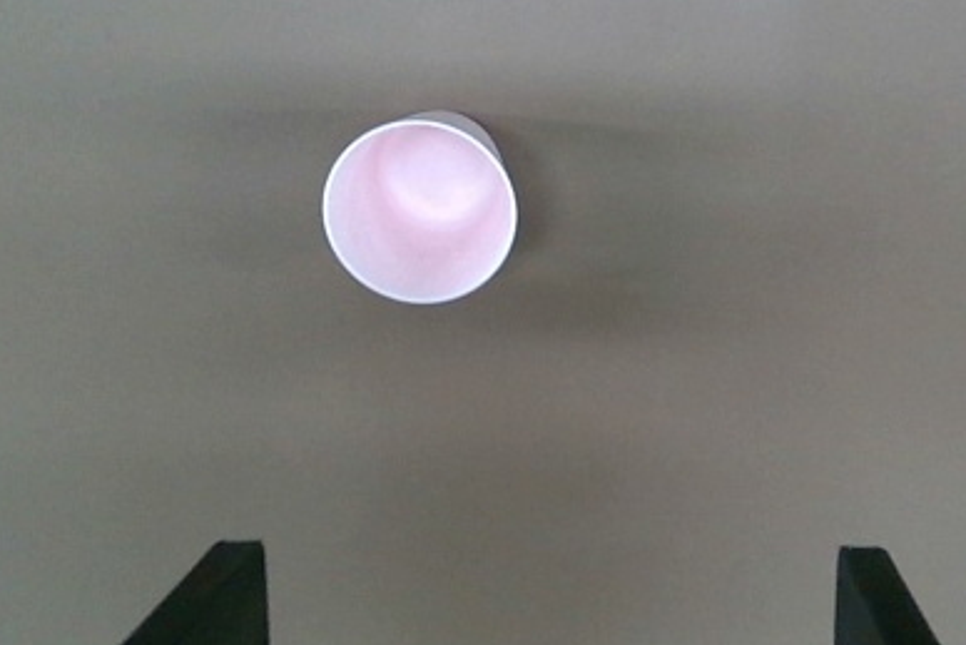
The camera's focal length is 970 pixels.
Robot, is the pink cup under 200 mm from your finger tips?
No.
